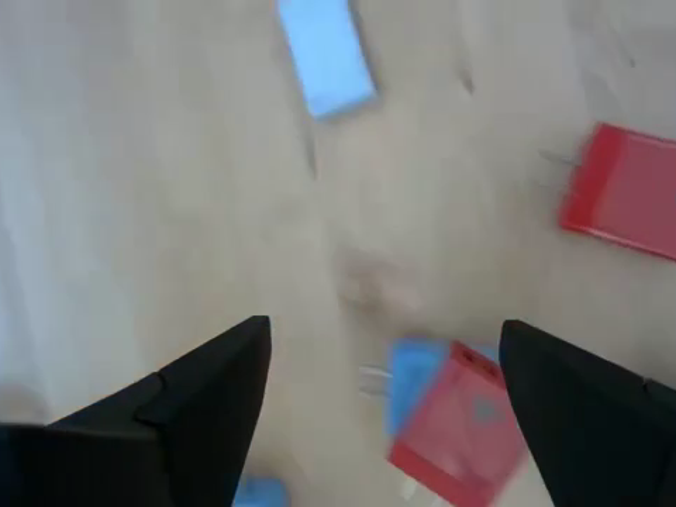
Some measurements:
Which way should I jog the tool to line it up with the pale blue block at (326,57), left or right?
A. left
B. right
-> A
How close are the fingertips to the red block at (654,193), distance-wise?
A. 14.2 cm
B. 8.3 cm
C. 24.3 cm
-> A
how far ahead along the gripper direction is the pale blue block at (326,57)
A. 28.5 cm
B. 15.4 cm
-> B
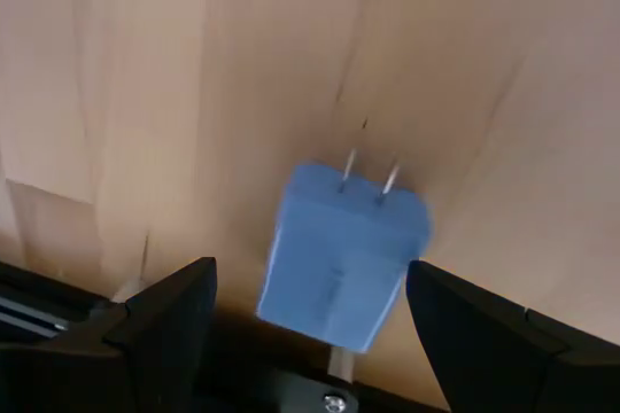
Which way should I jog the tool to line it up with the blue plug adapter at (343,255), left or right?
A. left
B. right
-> B
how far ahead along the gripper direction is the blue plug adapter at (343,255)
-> 0.5 cm
